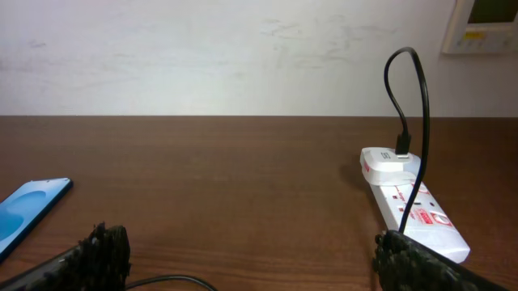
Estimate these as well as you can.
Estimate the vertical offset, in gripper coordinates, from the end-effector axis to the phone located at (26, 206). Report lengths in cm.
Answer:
down by 15.5cm
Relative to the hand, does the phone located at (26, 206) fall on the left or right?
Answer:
left
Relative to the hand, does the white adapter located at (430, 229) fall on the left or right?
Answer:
right
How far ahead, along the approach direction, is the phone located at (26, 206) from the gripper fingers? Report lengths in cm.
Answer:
approx. 21.6cm
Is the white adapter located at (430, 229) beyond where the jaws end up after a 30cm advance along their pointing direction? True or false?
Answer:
false
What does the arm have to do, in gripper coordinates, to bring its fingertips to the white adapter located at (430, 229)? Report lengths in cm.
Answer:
right by 18.7cm, down by 12.9cm and forward by 14.7cm
